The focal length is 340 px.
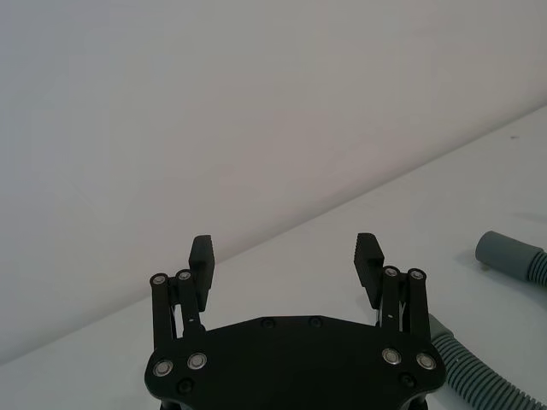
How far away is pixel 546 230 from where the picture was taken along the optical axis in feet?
1.096

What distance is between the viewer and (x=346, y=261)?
13.05 inches

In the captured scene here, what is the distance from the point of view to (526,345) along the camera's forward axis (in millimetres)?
238
